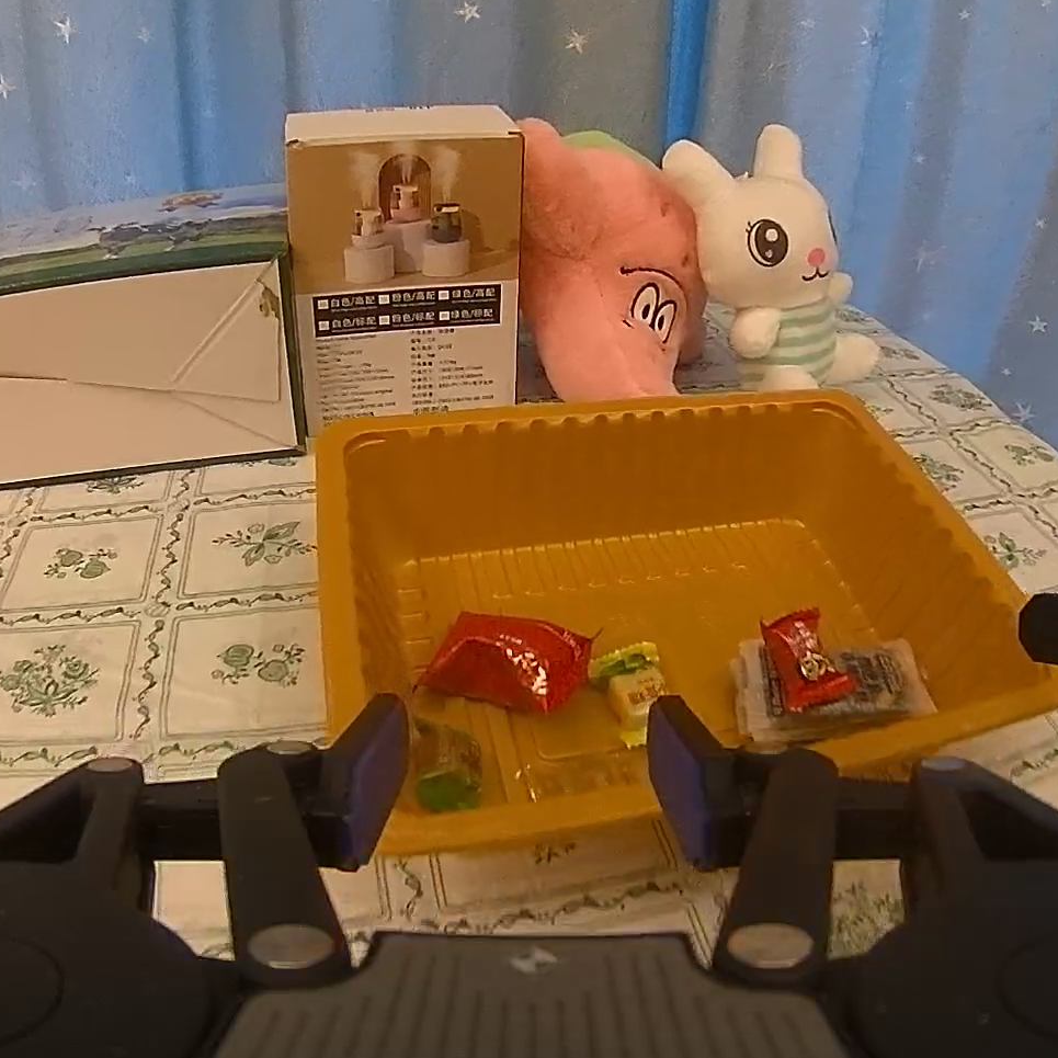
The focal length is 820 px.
[request] The red foil packet — how long is it? (in cm) Return JSON.
[reply] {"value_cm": 6.0}
[request] Can you see whether the upright box or the ribbed yellow plastic tray is farther from the camera? Return JSON.
[reply] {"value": "upright box"}
[request] Quick check: width of the red foil packet? (in cm) Return JSON.
[reply] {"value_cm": 3.5}
[request] what is distance of the red foil packet to the camera
(in cm) Return JSON.
[reply] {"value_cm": 30.7}
